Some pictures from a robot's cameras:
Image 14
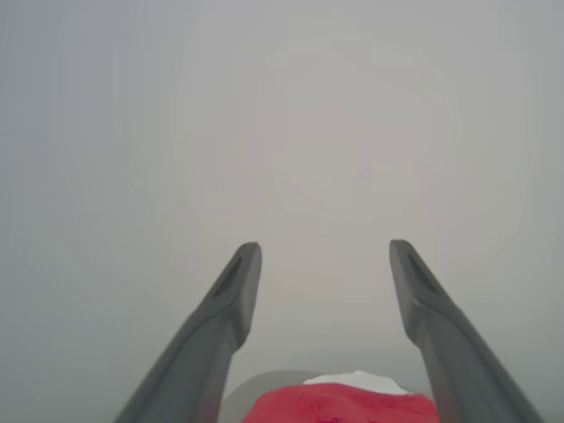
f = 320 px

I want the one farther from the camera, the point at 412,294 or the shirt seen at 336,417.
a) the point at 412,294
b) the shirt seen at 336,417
b)

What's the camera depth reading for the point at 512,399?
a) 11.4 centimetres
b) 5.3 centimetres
b)

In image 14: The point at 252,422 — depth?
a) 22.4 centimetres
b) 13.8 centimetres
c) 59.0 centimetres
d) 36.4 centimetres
d)

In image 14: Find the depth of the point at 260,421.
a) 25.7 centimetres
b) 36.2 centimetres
b)

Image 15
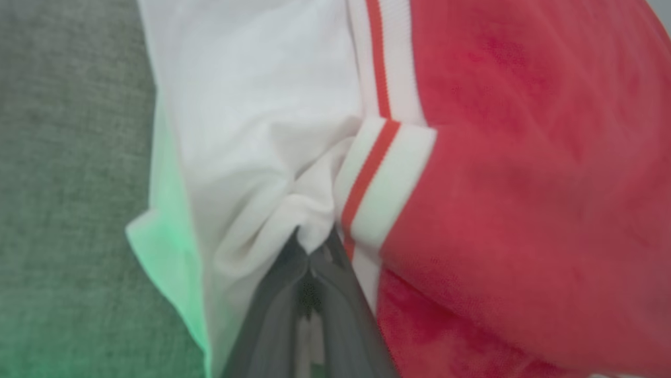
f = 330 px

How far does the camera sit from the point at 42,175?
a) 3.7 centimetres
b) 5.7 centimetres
b)

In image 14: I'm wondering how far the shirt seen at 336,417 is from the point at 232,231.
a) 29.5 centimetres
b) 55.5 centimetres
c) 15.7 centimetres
a)

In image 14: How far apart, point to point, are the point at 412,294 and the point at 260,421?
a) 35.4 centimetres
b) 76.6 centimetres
a)

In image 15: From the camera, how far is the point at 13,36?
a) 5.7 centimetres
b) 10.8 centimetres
a)

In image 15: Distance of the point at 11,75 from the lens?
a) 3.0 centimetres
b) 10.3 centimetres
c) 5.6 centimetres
c)

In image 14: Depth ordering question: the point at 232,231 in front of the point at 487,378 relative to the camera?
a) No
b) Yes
a)

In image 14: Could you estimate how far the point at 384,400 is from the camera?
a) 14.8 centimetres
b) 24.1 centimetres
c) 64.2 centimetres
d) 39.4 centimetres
d)

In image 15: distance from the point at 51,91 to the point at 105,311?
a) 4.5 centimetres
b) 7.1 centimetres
a)

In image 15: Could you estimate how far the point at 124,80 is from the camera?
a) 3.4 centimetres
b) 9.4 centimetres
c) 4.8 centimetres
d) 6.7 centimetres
d)

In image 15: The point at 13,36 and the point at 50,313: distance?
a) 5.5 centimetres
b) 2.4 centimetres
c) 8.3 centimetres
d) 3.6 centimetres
a)

